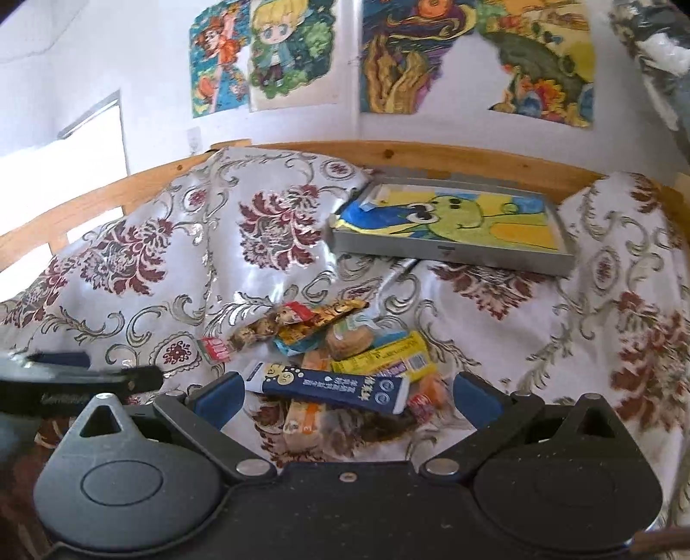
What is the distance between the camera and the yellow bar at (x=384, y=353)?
I'd estimate 33.5 cm.
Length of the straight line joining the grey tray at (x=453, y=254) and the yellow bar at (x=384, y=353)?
Around 17.7 cm, point to point.
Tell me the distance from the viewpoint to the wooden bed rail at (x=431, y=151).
It's about 58.8 cm away.
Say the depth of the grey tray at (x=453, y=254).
The camera is 41.7 cm from the grey tray at (x=453, y=254).
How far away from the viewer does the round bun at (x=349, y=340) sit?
33.3 cm, roughly.
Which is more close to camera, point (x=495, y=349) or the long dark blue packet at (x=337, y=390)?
It's the long dark blue packet at (x=337, y=390).
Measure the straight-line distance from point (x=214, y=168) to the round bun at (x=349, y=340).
Around 45.4 cm.
